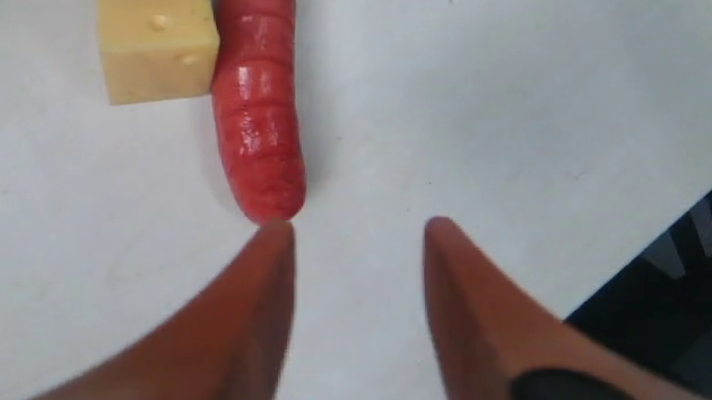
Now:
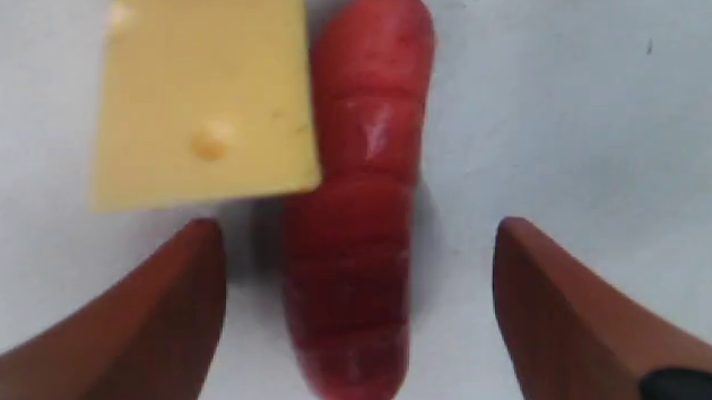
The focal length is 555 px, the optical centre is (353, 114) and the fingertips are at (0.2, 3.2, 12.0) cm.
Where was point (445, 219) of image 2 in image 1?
[329, 116]
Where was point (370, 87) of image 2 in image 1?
[252, 11]
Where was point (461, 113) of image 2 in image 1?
[329, 46]
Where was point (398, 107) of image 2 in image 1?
[271, 23]
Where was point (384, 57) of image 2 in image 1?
out of view
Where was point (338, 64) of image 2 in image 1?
[232, 2]
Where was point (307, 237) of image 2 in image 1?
[226, 102]
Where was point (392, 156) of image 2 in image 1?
[271, 49]
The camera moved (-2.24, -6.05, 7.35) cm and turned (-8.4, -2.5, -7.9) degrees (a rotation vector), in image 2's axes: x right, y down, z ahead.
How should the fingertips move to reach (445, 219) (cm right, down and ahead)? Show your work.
Same point in image 1: (329, 116)
Lens distortion: small
Without the rotation = (329, 116) rotated by (8.4, 2.5, 7.9) degrees = (359, 33)
Disparity in y = 33 - 219 = -186 px
Pixels from centre = 33 - 114 = -81 px
Depth = (focal length * move down - pixels from centre * move ahead) / disparity = (555 * (-6.05) - (-81) * 7.35) / (-186) = (-3357.75 - (-595.35)) / (-186) = -2762.4 / (-186) = 14.9 cm
Right of the camera = (x - centre x) * depth / focal length = (445 - 353) * 14.9 / 555 = 2.5 cm
Down from the camera = (y - centre y) * depth / focal length = (219 - 114) * 14.9 / 555 = 2.8 cm
From the fingertips = (right, down, depth) - fingertips = (2.5, 2.8, 14.9) - (0.2, 3.2, 12.0) = (2.3, -0.4, 2.9) cm
Between the fingers? no
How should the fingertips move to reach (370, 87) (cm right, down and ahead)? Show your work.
Same point in image 1: (252, 11)
Lens distortion: small
Without the rotation = (252, 11) rotated by (8.4, 2.5, 7.9) degrees = (295, -87)
Disparity in y = -87 - 87 = -174 px
Pixels from centre = -87 - 114 = -201 px
Depth = (focal length * move down - pixels from centre * move ahead) / disparity = (555 * (-6.05) - (-201) * 7.35) / (-174) = (-3357.75 - (-1477.35)) / (-174) = -1880.4 / (-174) = 10.8 cm
Right of the camera = (x - centre x) * depth / focal length = (370 - 353) * 10.8 / 555 = 0.3 cm
Down from the camera = (y - centre y) * depth / focal length = (87 - 114) * 10.8 / 555 = -0.5 cm
From the fingertips = (right, down, depth) - fingertips = (0.3, -0.5, 10.8) - (0.2, 3.2, 12.0) = (0.1, -3.7, -1.2) cm
Between the fingers? no
